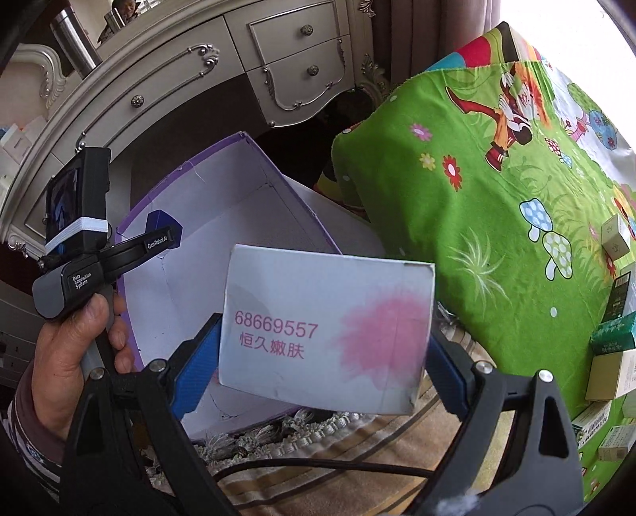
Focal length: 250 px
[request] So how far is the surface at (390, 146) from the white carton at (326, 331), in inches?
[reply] Around 7.6 in
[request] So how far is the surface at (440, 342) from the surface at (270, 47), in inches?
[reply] Around 21.5 in
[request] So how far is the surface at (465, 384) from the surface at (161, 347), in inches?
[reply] Around 12.6 in
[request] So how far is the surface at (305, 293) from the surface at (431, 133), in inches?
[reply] Around 8.2 in
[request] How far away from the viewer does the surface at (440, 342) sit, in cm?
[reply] Around 8.4 cm
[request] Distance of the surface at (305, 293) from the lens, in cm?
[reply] Around 9.5 cm
